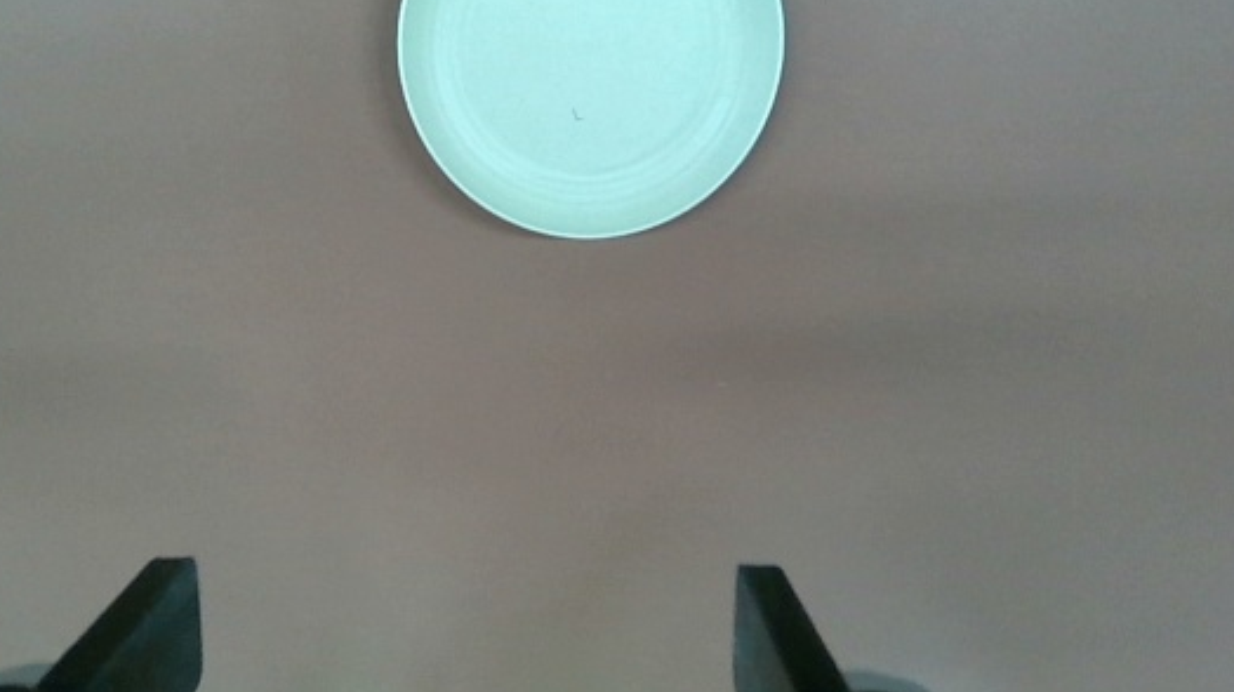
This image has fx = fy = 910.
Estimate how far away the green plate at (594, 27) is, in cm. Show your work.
Real size ~ 22.5 cm
Edges: (399, 41), (783, 41)
Apparent size = 783 - 399 = 384 px
Depth = focal length * real size / apparent size = 910 * 22.5 / 384 = 53.3 cm
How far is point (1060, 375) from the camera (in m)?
0.607
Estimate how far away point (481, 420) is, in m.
0.602
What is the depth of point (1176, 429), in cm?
61.9
